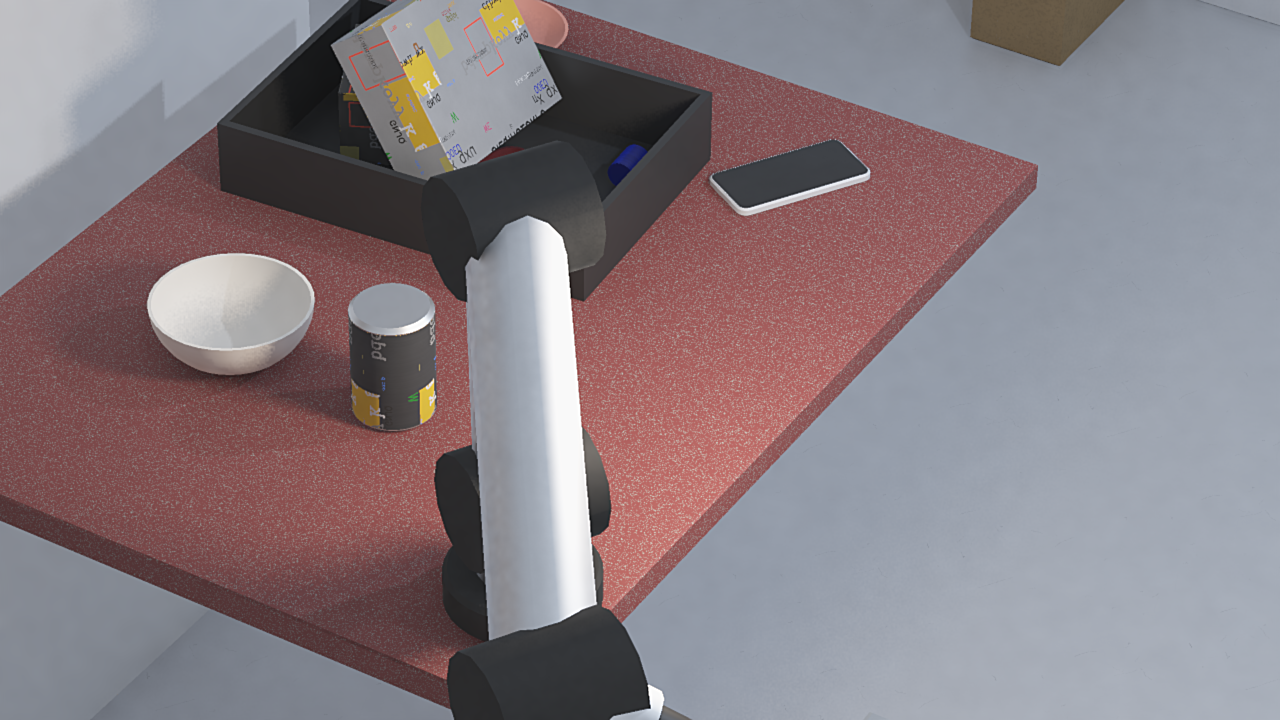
> From where this photo was taken, how far away is the can seen at 392,357? [cm] Use a full sentence.
Measured from the camera, the can seen at 392,357 is 357 centimetres away.
> depth of the phone seen at 789,177
[cm] Use a full sentence.
The camera is separated from the phone seen at 789,177 by 393 centimetres.
> Looking at this photo, is the spot at 1114,682 or the bowl seen at 231,312 farther from where the picture was taken? Use a full sentence.
Out of the spot at 1114,682 and the bowl seen at 231,312, the one further from the camera is the spot at 1114,682.
> Could you work out the distance between the box seen at 445,80 and the can seen at 392,357? [cm] Use a full sentence.
The distance of the box seen at 445,80 from the can seen at 392,357 is about 37 centimetres.
> Tell me the distance from the viewpoint to the box seen at 445,80. [cm] Use a full sentence.
Looking through the camera, the box seen at 445,80 is about 384 centimetres away.
> Is the spot at 362,414 located more distant from the camera compared to the spot at 1000,366?
no
> Compare the depth of the spot at 514,616 and the spot at 401,244; which is closer to the camera? Use a full sentence.
Depth-wise, of the spot at 514,616 and the spot at 401,244, the nearer is the spot at 514,616.
